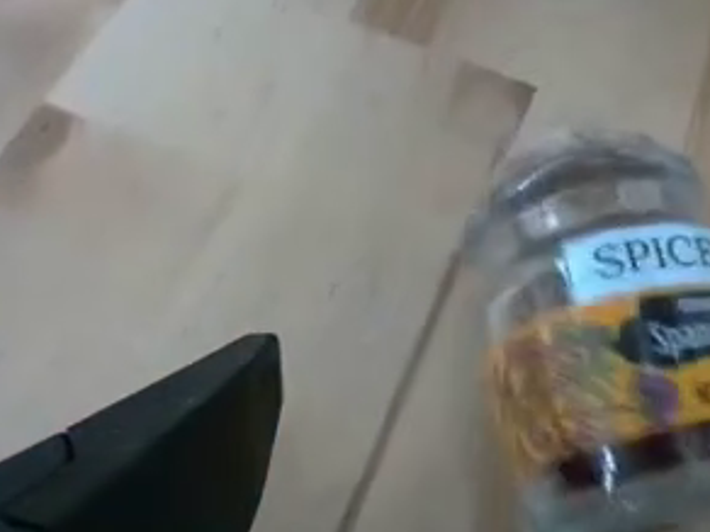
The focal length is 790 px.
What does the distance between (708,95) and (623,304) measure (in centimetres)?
8.5

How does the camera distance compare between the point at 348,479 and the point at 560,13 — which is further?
the point at 560,13

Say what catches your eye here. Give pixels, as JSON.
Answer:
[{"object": "small clear spice jar", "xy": [655, 346]}]

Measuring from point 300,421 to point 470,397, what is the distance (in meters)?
0.028

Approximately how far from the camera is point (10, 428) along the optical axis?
0.133 meters

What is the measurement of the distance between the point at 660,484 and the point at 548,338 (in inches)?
0.88

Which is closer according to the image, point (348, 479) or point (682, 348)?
point (682, 348)

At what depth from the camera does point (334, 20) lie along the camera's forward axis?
168 millimetres

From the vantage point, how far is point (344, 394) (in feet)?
0.439

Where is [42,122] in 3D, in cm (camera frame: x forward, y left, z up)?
(15.8, 5.8, 2.8)

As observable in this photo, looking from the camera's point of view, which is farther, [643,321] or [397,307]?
[397,307]

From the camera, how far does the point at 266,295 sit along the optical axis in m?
0.142

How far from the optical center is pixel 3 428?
13.4cm

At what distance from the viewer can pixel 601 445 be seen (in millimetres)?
94

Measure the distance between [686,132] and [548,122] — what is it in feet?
0.096

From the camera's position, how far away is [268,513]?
12.6 centimetres

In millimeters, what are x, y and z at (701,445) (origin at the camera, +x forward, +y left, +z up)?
(90, -41, -22)

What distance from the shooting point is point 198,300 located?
0.465ft
